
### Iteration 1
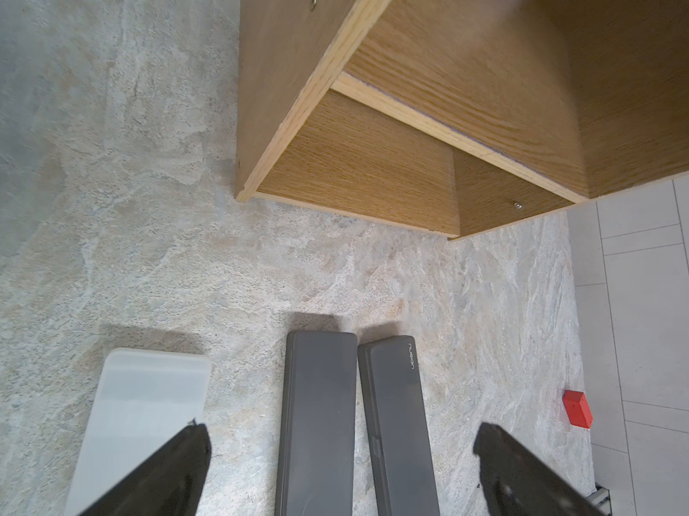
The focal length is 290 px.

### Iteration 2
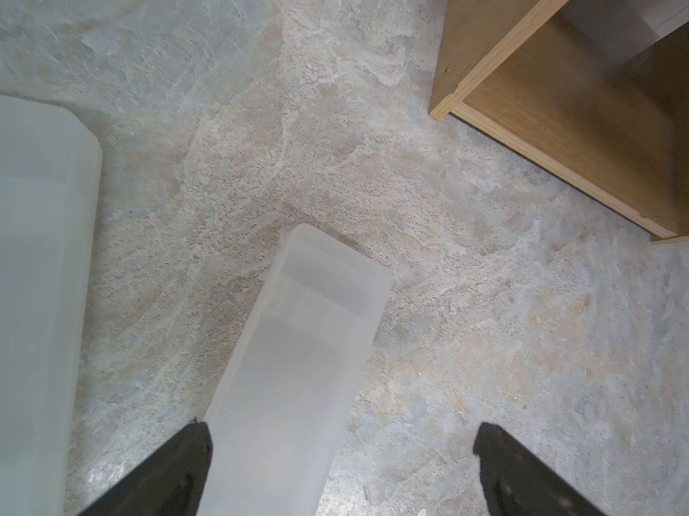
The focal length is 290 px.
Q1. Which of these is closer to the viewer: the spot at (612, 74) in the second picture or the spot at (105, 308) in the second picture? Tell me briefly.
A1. It looks like the spot at (105, 308) in the second picture is nearer.

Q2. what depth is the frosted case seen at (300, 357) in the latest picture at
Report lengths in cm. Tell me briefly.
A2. That's 15.1 cm.


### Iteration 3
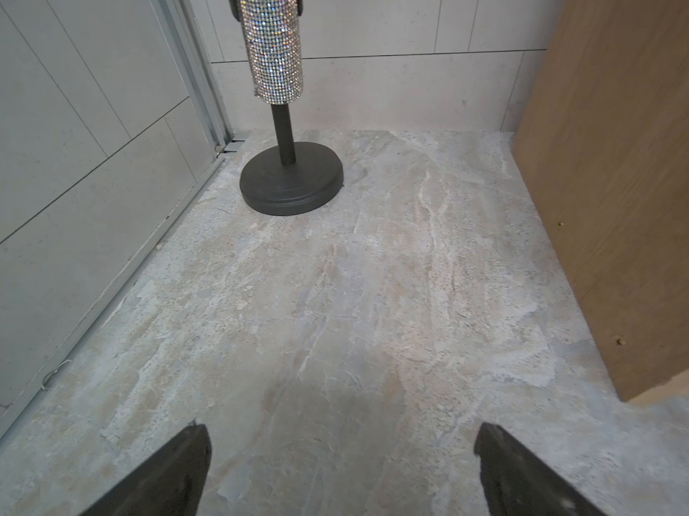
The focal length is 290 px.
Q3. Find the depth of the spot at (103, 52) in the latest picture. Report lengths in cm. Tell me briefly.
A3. That's 27.8 cm.

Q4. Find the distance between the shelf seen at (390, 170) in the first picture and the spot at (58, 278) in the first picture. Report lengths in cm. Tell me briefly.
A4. 31.3 cm or so.

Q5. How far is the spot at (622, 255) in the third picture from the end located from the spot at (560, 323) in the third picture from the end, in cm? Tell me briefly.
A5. Estimated: 20.1 cm.

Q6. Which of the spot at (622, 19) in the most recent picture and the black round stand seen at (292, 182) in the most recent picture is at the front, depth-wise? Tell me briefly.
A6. The spot at (622, 19) in the most recent picture.

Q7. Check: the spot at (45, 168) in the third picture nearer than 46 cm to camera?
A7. yes

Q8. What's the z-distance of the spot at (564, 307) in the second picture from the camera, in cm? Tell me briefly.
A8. Depth: 25.6 cm.

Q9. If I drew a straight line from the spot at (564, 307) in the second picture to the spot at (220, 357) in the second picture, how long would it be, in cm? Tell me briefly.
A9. ~28.3 cm

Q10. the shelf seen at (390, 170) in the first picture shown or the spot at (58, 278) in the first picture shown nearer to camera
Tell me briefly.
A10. Looks like the spot at (58, 278) in the first picture shown.

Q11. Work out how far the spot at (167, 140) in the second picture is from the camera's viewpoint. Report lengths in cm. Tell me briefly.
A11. Somewhere near 16.4 cm.

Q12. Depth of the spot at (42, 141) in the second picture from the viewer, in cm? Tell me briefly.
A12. Close to 13.8 cm.

